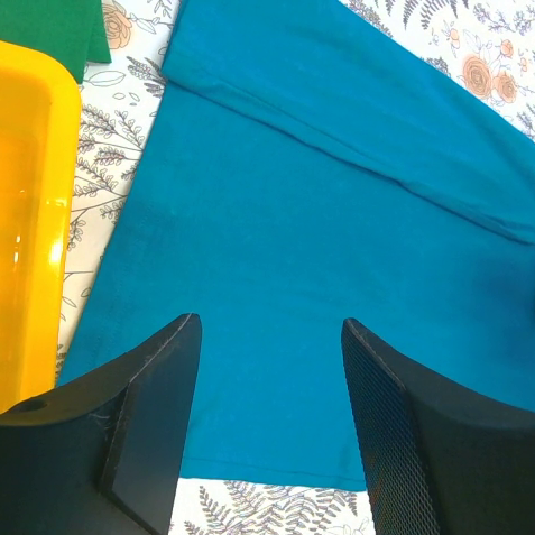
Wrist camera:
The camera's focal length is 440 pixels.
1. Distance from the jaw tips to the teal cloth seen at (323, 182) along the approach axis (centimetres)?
16.7
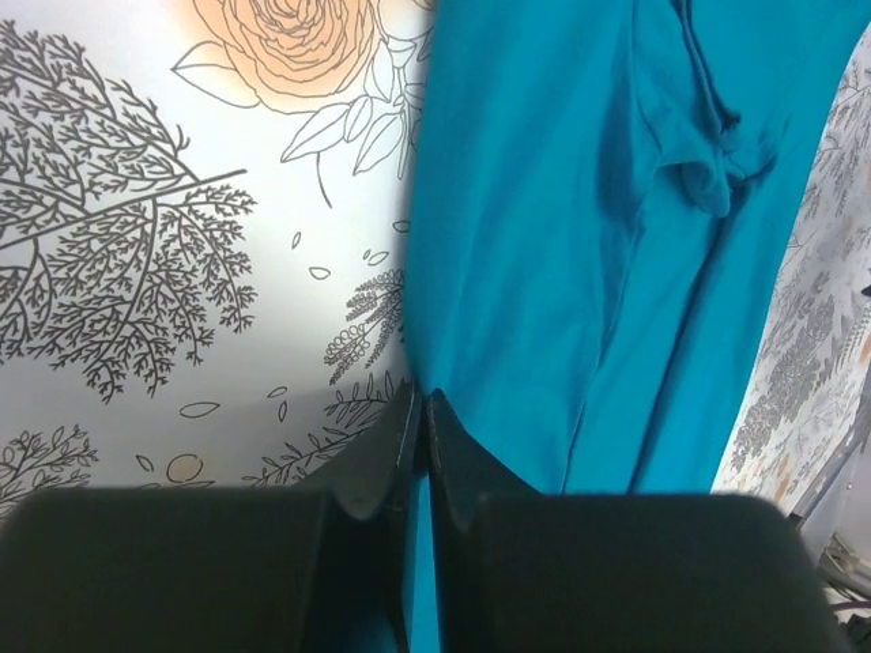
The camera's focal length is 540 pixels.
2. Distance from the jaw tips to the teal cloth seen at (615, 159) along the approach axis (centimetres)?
6.7
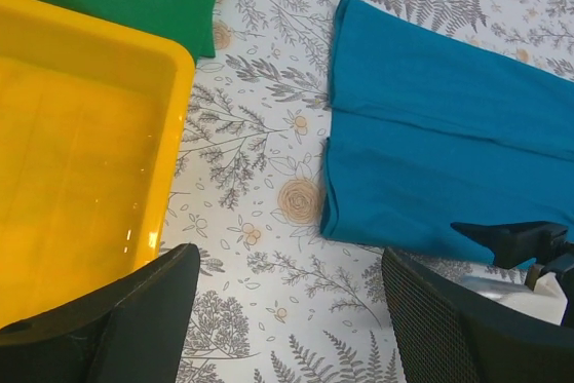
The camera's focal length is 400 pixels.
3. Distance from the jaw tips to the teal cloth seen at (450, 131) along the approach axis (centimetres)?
23.7
